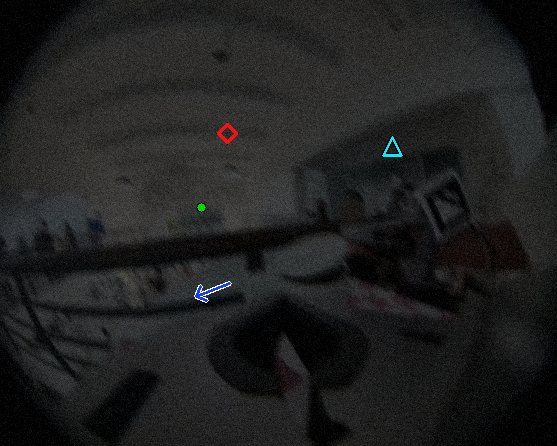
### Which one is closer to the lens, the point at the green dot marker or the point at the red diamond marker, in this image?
point at the red diamond marker

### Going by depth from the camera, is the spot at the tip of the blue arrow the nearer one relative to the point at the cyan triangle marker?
Yes.

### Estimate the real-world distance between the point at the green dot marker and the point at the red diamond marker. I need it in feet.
10.4

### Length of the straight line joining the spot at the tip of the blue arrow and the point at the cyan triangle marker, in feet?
16.0

